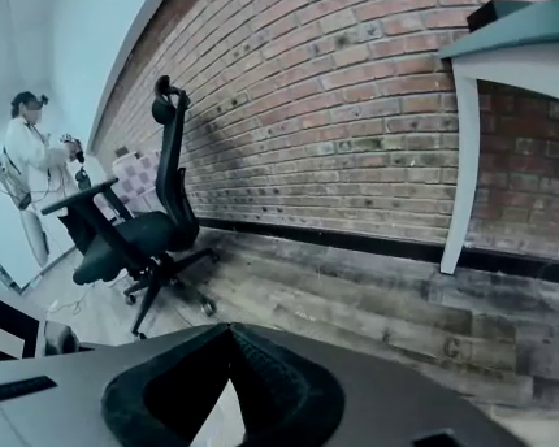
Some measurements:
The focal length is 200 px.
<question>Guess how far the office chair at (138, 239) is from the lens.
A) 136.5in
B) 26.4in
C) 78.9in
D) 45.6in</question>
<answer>B</answer>
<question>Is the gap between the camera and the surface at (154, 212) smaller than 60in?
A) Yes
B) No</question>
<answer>A</answer>
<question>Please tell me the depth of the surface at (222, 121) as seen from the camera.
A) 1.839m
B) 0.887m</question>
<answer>B</answer>
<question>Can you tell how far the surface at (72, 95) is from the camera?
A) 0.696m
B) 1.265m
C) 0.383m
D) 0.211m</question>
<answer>B</answer>
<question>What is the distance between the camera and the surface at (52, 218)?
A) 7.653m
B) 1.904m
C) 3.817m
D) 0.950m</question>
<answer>B</answer>
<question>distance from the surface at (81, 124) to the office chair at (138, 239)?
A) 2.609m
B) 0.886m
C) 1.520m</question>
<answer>A</answer>
